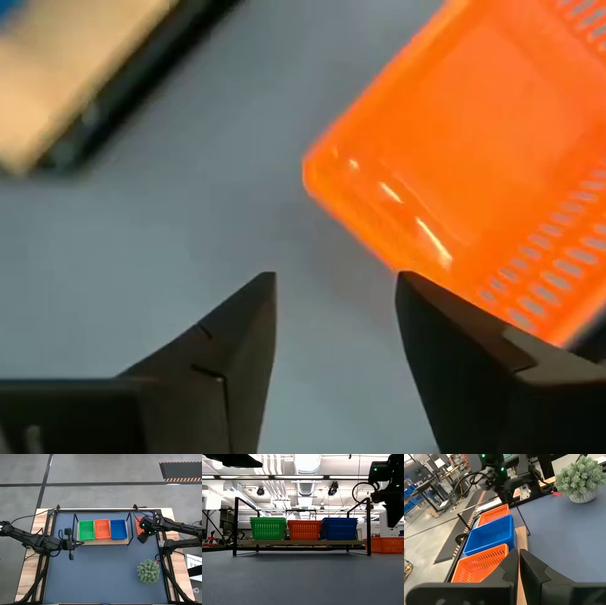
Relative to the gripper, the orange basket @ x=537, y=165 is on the right.
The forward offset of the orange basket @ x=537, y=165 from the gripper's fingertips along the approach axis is 9.4 cm.
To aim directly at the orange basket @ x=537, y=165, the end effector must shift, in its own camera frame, up.
